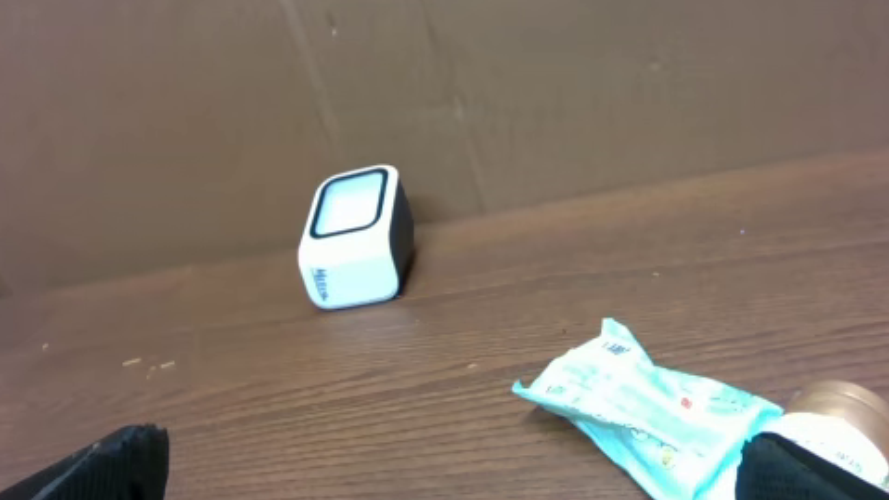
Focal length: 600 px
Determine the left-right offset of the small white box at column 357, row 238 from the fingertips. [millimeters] 86 to the left
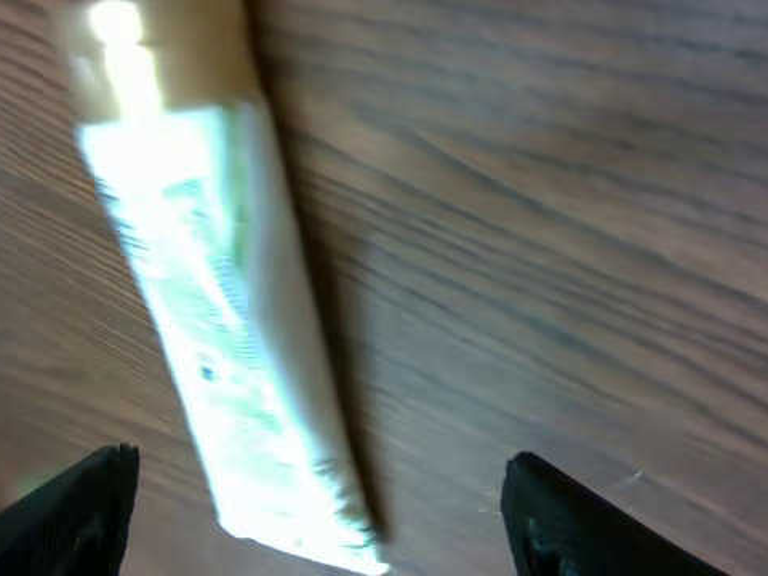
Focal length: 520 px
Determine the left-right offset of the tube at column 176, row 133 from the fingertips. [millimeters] 36 to the left
